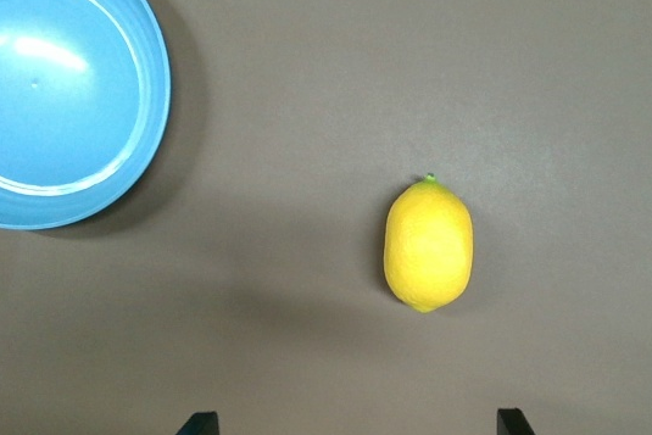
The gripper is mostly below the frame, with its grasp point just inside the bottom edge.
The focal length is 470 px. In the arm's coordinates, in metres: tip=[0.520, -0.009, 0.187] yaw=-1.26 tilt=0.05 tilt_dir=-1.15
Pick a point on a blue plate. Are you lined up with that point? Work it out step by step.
Blue plate: pixel (83, 56)
Going straight down, the gripper lands at: (361, 295)
Gap right in the image ≈ -0.187 m
Gap up in the image ≈ 0.171 m
Image right, in the arm's axes = (cos(yaw), sin(yaw)) = (cos(-1.26), sin(-1.26)) = (0.306, -0.952)
Image up, in the arm's axes = (-sin(yaw), cos(yaw)) = (0.952, 0.306)
Move = gap right × image right + gap up × image up = -0.187 × (0.306, -0.952) + 0.171 × (0.952, 0.306) = (0.106, 0.230) m
Target = tip + move = (0.520, -0.009) + (0.106, 0.230) = (0.626, 0.221) m
Length of the move = √(0.106² + 0.230²) = 0.253 m
Lined up (within 0.02 m)? 0.253 ≥ 0.02, so no
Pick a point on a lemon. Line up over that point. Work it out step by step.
Lemon: pixel (429, 233)
Going straight down, the gripper lands at: (361, 295)
Gap right in the image ≈ 0.044 m
Gap up in the image ≈ 0.051 m
Image right, in the arm's axes = (cos(yaw), sin(yaw)) = (cos(-1.26), sin(-1.26)) = (0.306, -0.952)
Image up, in the arm's axes = (-sin(yaw), cos(yaw)) = (0.952, 0.306)
Move = gap right × image right + gap up × image up = 0.044 × (0.306, -0.952) + 0.051 × (0.952, 0.306) = (0.062, -0.026) m
Target = tip + move = (0.520, -0.009) + (0.062, -0.026) = (0.582, -0.035) m
Length of the move = √(0.062² + (-0.026)²) = 0.067 m
Lined up before moving (within 0.02 m)? 0.067 ≥ 0.02, so no
